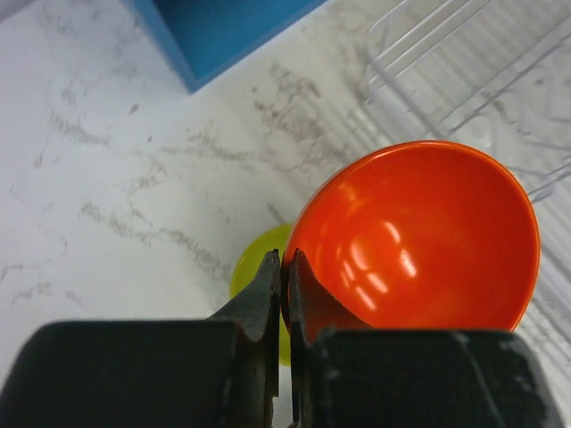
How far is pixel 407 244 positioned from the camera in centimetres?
16.8

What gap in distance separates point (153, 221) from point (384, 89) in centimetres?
26.8

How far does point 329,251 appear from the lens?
0.525 feet

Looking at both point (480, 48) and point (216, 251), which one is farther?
point (480, 48)

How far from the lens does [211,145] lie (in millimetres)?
353

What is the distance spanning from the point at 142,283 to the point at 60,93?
220 mm

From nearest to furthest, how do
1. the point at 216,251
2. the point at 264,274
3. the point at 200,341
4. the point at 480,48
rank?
the point at 200,341 → the point at 264,274 → the point at 216,251 → the point at 480,48

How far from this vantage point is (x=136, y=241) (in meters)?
0.341

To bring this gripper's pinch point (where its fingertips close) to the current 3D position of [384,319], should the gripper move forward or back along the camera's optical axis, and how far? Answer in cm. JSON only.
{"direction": "forward", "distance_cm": 1.9}

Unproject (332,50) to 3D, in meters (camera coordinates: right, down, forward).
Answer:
(0.044, -0.173, 0.364)

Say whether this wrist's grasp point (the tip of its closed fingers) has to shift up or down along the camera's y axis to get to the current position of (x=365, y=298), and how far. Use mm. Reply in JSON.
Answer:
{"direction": "down", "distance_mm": 21}

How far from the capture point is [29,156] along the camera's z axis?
1.165 feet

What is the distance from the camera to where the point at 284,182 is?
0.347 meters

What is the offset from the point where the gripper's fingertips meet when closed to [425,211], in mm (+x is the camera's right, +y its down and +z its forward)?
(64, -20, 12)

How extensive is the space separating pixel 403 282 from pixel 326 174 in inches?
7.58

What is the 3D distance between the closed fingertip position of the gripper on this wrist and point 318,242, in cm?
1.7

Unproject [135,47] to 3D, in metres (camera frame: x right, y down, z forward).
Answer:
(-0.166, -0.179, 0.369)

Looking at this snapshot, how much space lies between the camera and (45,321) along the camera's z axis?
33.3 cm

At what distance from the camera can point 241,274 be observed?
0.917 feet

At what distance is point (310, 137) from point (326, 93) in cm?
5.1

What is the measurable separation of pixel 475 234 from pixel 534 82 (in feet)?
0.966

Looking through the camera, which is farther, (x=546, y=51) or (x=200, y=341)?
(x=546, y=51)

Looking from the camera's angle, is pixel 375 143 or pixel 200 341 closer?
pixel 200 341

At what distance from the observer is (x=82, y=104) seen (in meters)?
0.361

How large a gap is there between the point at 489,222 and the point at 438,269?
3.2 cm

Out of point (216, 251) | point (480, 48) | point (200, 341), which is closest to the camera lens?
point (200, 341)

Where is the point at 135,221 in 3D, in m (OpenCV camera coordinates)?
(-0.154, 0.006, 0.344)
